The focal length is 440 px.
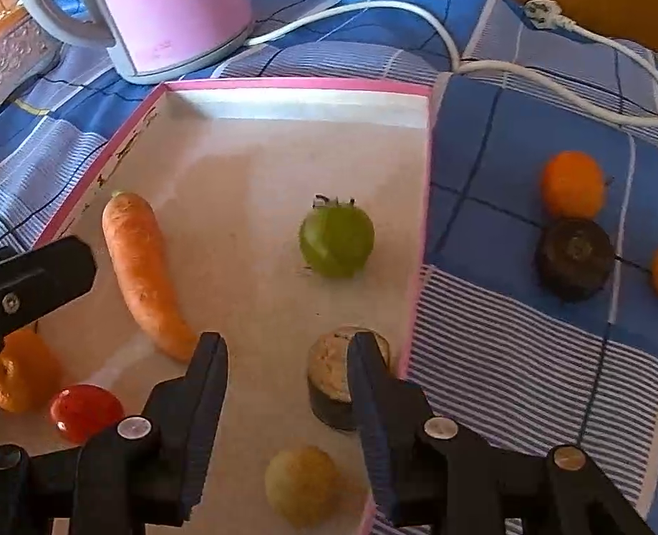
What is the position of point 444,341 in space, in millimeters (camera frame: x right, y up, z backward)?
(49, -32, -183)

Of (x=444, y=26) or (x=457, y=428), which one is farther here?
(x=444, y=26)

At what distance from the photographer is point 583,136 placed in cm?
22.9

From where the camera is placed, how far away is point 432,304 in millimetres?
193

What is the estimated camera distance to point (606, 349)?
0.170 metres

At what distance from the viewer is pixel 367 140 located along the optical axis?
0.827 ft

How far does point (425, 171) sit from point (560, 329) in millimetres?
96

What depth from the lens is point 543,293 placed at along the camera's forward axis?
0.191 meters

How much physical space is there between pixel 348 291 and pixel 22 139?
361 millimetres

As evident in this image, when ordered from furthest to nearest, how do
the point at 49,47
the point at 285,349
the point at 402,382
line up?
the point at 49,47 > the point at 285,349 > the point at 402,382

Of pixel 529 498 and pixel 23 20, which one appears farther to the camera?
pixel 23 20

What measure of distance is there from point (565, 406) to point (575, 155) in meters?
0.122

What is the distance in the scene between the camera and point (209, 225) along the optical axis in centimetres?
22.8

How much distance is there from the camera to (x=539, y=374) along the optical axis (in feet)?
0.555

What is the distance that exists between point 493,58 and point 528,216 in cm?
15.7

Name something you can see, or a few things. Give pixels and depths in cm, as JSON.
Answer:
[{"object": "orange fruit", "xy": [24, 372], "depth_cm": 15.4}, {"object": "dark round fruit", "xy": [576, 258], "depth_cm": 17.8}, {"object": "pale yellow fruit", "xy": [300, 486], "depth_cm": 13.0}, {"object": "green tomato", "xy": [337, 239], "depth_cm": 18.7}]

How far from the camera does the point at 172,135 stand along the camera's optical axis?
27.8 centimetres

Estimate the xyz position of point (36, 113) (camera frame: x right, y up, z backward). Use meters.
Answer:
(-0.298, 0.154, -0.359)
